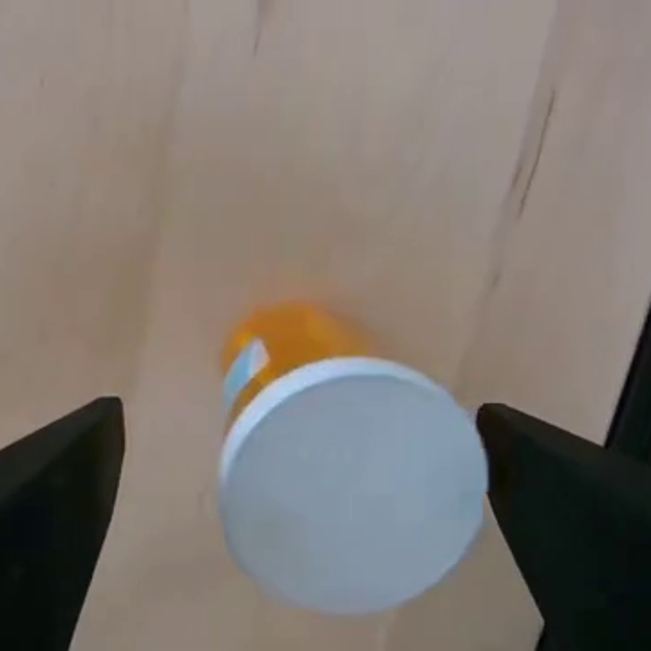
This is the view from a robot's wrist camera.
What's the white cap's width?
1. 10.2cm
2. 6.7cm
3. 4.5cm
3. 4.5cm
Give the depth of the white cap relative to the camera.
1. 9.7cm
2. 4.6cm
1. 9.7cm
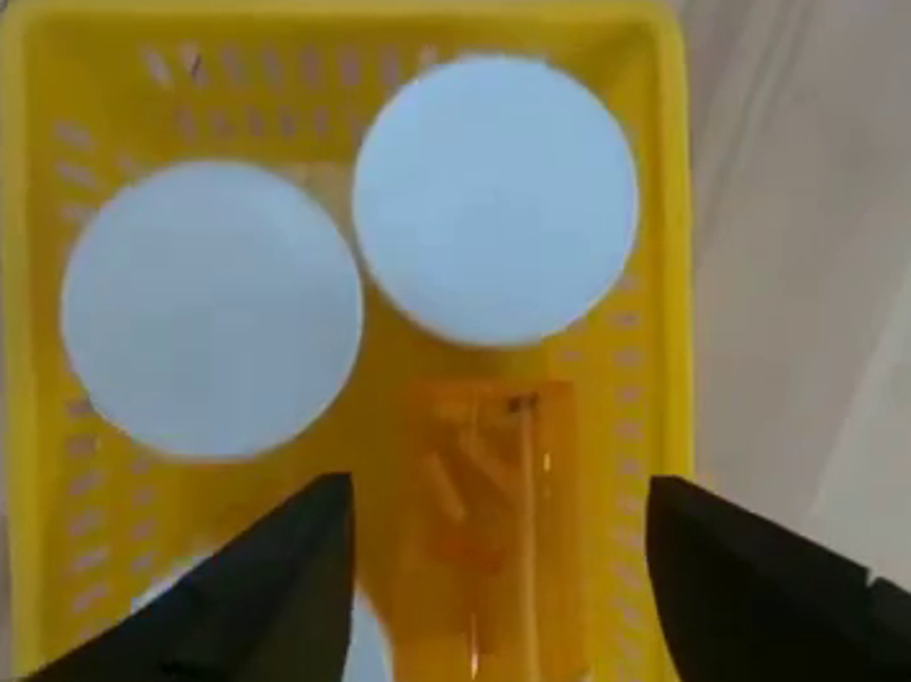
Give the depth of the yellow basket relative to the camera.
1. 49.5cm
2. 14.7cm
3. 8.0cm
4. 27.0cm
2. 14.7cm
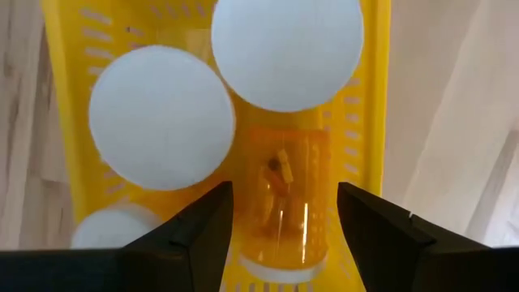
Give the depth of the yellow basket relative to the camera.
1. 9.8cm
2. 5.4cm
1. 9.8cm
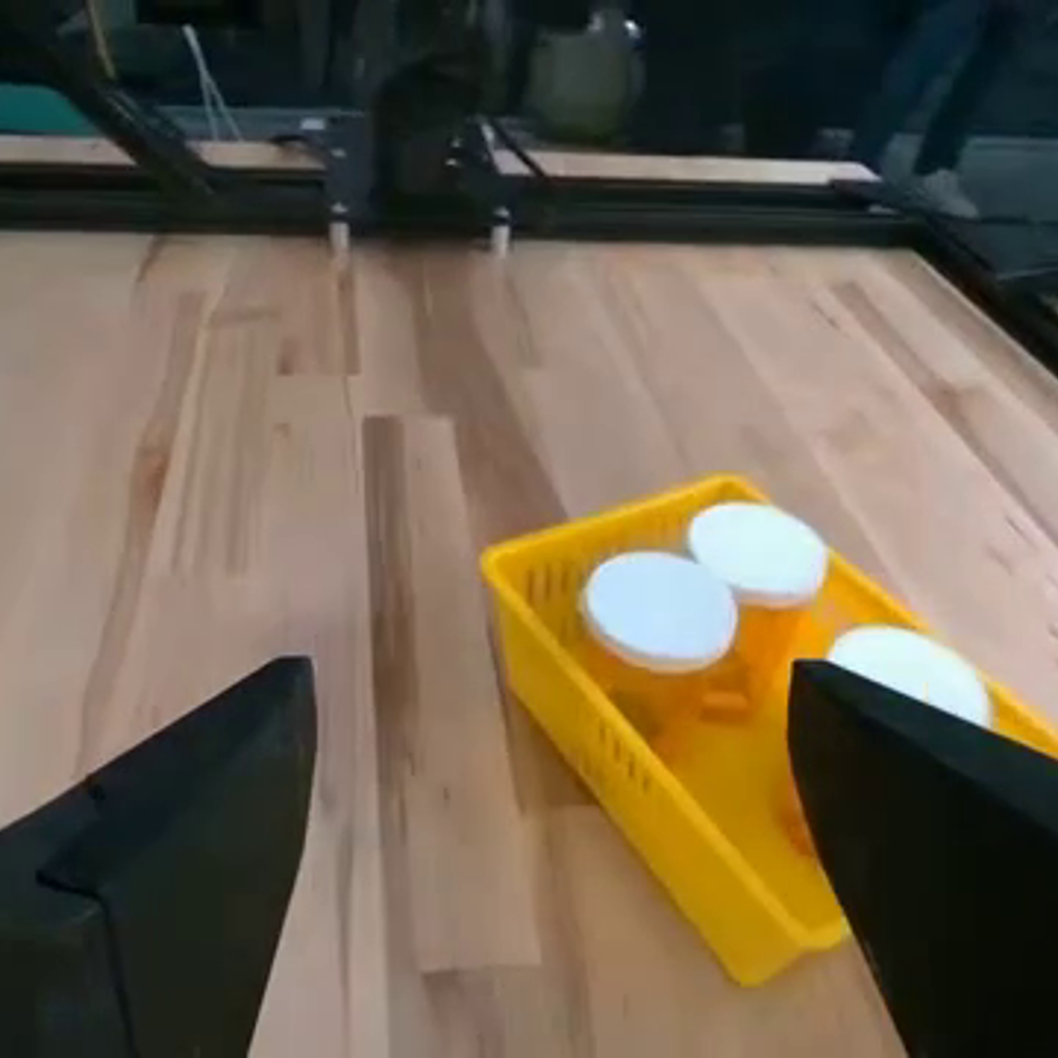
Give the depth of the basket relative to the camera.
1. 24.3cm
2. 77.0cm
3. 43.2cm
1. 24.3cm
